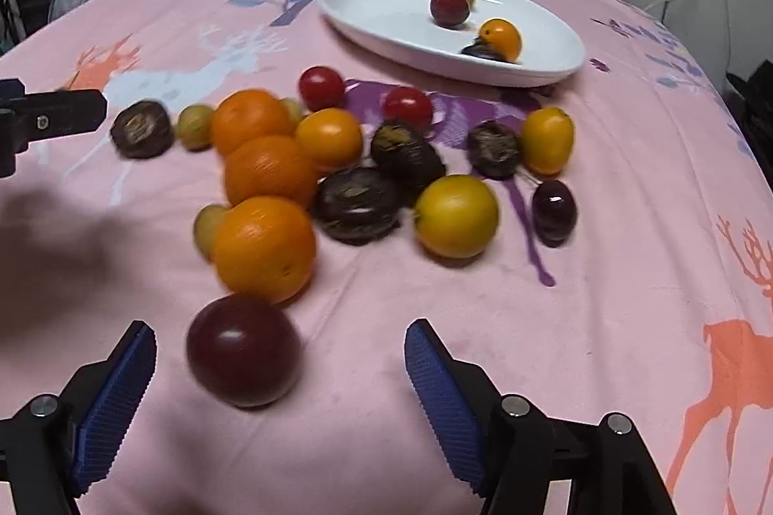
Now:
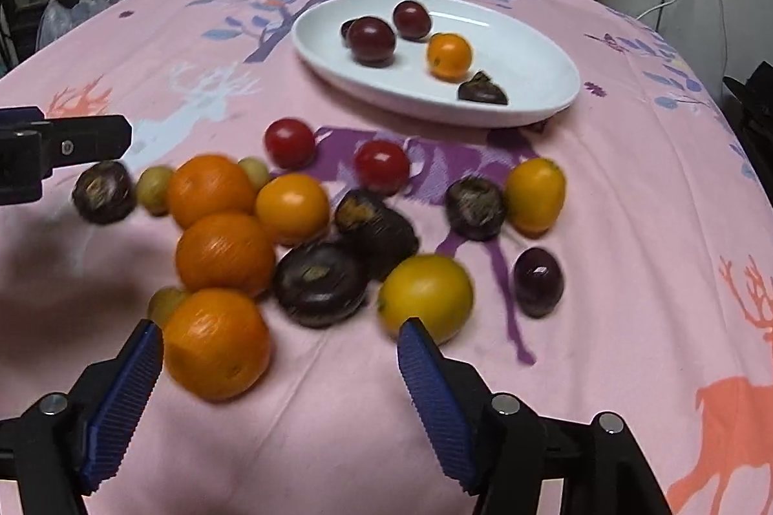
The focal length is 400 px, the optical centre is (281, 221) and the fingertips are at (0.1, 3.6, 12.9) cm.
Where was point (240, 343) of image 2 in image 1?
[292, 241]
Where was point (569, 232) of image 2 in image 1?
[578, 177]
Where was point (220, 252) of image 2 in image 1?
[270, 166]
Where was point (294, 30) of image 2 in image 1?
out of view
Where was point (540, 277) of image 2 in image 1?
[557, 206]
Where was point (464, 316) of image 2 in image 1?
[491, 231]
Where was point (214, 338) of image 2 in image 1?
[269, 235]
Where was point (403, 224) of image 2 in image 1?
[432, 153]
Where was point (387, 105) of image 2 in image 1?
[410, 61]
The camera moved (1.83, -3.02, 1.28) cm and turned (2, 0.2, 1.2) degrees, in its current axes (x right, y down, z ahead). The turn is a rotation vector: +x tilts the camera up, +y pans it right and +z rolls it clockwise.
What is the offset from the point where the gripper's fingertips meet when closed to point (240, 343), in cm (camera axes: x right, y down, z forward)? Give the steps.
Same point in image 1: (292, 241)
Lens distortion: small
Without the rotation = (292, 241) rotated by (-2, -0.2, -1.2) degrees = (291, 255)
Shift in y = 255 - 343 = -88 px
Pixels from centre = 255 - 221 = 34 px
Depth = (focal length * move down - pixels from centre * move ahead) / shift = (400 * (-3.02) - 34 * 1.28) / (-88) = (-1208 - 43.52) / (-88) = -1251.52 / (-88) = 14.2 cm
Right of the camera: about -1.5 cm
Down from the camera: about 4.5 cm
From the fingertips = (right, down, depth) - fingertips = (-1.5, 4.5, 14.2) - (0.1, 3.6, 12.9) = (-1.6, 0.9, 1.3) cm
Between the fingers? maybe
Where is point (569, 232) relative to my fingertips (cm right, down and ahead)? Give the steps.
Same point in image 1: (578, 177)
Lens distortion: too large to triangulate
Depth by eye: about 18.4 cm
Right of the camera: about 16.4 cm
Down from the camera: about 0.6 cm
From the fingertips = (right, down, depth) - fingertips = (16.4, 0.6, 18.4) - (0.1, 3.6, 12.9) = (16.3, -3.0, 5.5) cm
Between the fingers? no
